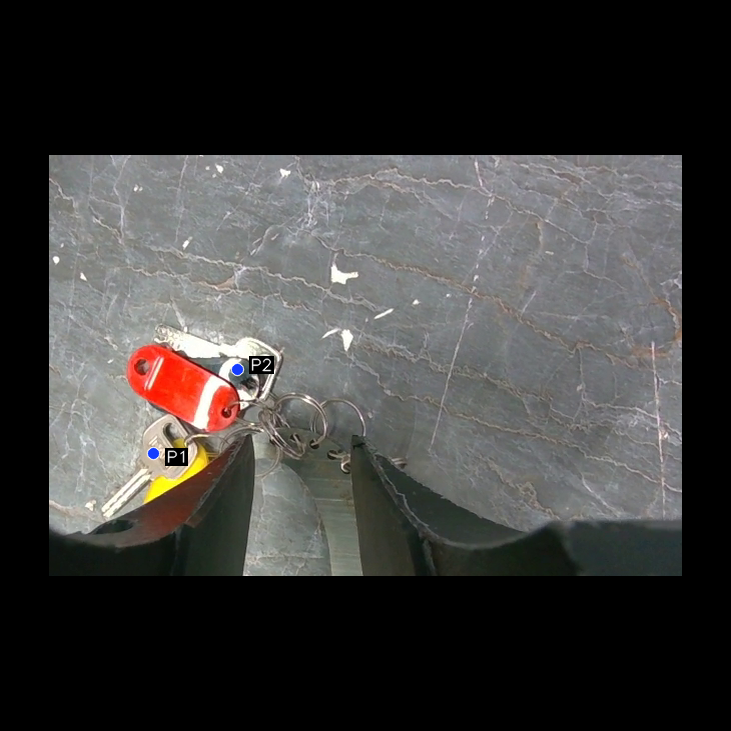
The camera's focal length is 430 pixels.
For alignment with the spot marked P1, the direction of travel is left.
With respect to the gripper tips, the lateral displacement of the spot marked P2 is 25 millimetres left.
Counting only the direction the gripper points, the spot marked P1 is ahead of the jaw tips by 11 millimetres.
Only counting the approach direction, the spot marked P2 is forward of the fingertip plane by 33 millimetres.
